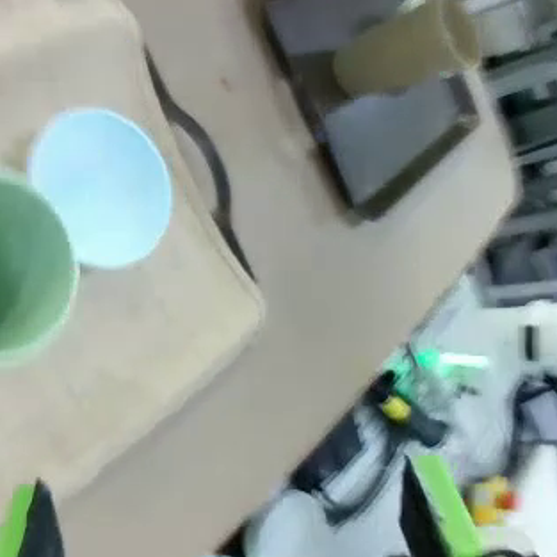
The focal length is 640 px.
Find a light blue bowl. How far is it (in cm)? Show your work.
Position in the image: (98, 166)
Opposite edges: (63, 114), (147, 254)
Apparent size = sqrt((147 - 63)^2 + (254 - 114)^2) = 163 px
Actual size ≈ 11.8 cm
Depth = focal length * actual size / apparent size = 640 * 11.8 / 163 = 46.3 cm
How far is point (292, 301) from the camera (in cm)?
63.6
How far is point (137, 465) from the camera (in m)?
0.50
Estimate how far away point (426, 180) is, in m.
0.83
